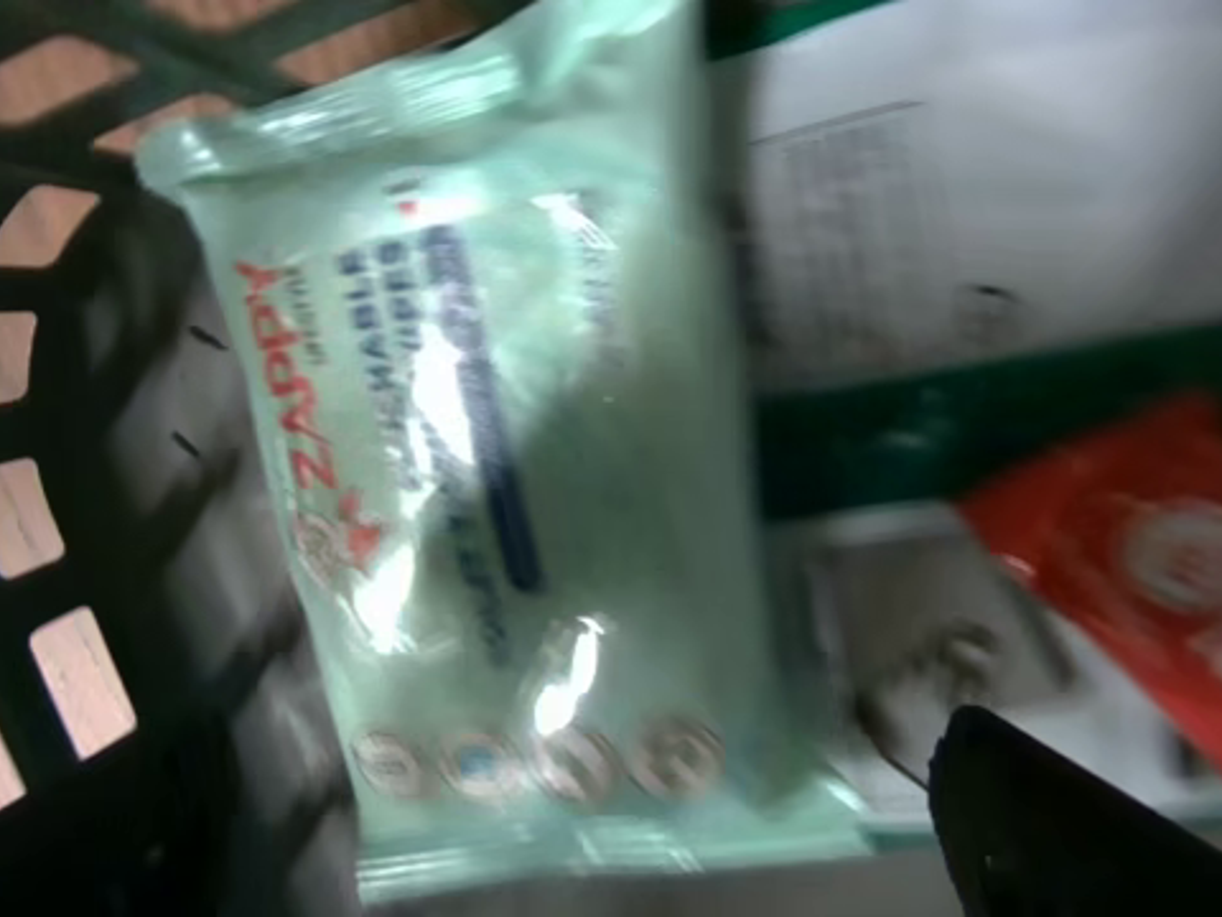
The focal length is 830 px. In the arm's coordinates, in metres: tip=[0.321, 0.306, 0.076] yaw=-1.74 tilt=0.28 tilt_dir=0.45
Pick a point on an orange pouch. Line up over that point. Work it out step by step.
Orange pouch: at (1139, 531)
Spot straight below the gripper: (606, 668)
Offset right in the image ≈ 0.070 m
Offset up in the image ≈ 0.022 m
Image right, in the arm's axes = (cos(yaw), sin(yaw)) = (cos(-1.74), sin(-1.74)) = (-0.168, -0.986)
Image up, in the arm's axes = (-sin(yaw), cos(yaw)) = (0.986, -0.168)
Move = offset right × image right + offset up × image up = 0.070 × (-0.168, -0.986) + 0.022 × (0.986, -0.168) = (0.010, -0.073) m
New position = tip + move = (0.321, 0.306) + (0.010, -0.073) = (0.331, 0.233) m
Distance to move = √(0.010² + (-0.073)²) = 0.074 m
Lined up already (within 0.02 m)? 0.074 ≥ 0.02, so no
